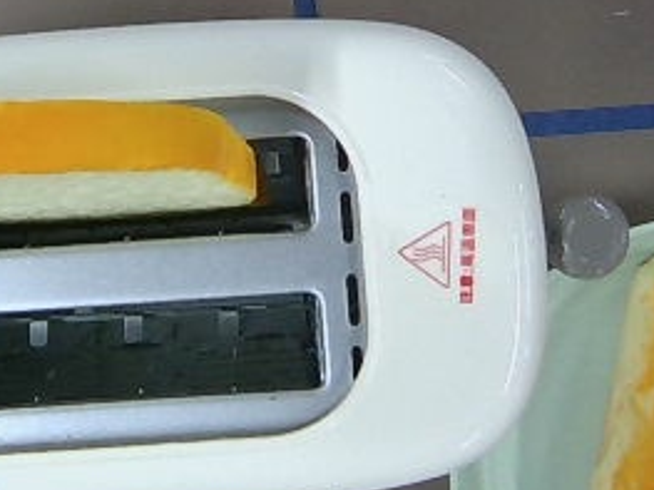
Comparing the real sizes of the small grey knob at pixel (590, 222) and the toaster, the larger is the toaster.
The way the small grey knob must go, vertically in the frame, to land at the toaster is down.
For the small grey knob to get to the toaster, it must be dragged across the image to the left.
